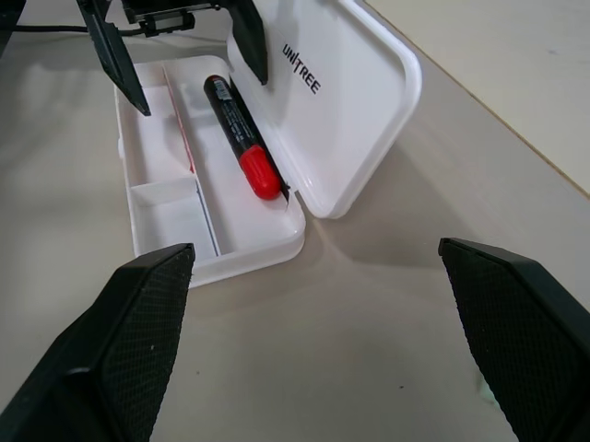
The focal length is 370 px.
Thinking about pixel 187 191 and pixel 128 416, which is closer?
pixel 128 416

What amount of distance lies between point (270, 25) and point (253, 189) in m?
0.104

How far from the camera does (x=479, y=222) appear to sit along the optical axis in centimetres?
22.0

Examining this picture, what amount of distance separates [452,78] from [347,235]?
225 millimetres

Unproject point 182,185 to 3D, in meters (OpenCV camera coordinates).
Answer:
(-0.066, -0.022, 0.223)

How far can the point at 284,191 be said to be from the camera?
0.740ft

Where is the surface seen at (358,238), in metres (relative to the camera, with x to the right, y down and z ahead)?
(0.039, 0.009, 0.209)

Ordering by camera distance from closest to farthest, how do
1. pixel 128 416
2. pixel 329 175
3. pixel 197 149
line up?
pixel 128 416 → pixel 329 175 → pixel 197 149

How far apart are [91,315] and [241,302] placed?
0.121 meters

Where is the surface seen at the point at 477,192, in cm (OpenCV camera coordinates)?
(12.2, -1.9, 23.5)

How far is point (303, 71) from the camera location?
197 mm

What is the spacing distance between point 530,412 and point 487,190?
0.655 feet

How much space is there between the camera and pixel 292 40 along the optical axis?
0.671ft

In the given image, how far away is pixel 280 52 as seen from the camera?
21.8 cm

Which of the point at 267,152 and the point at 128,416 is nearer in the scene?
the point at 128,416

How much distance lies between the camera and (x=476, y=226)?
0.713ft

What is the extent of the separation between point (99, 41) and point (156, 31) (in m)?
0.047

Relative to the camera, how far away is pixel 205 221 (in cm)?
21.6

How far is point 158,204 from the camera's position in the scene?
22.6cm

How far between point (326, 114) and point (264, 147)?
0.069m

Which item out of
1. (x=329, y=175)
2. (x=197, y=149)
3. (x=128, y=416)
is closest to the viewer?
(x=128, y=416)

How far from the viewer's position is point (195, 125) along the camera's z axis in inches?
10.75

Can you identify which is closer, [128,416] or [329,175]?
[128,416]
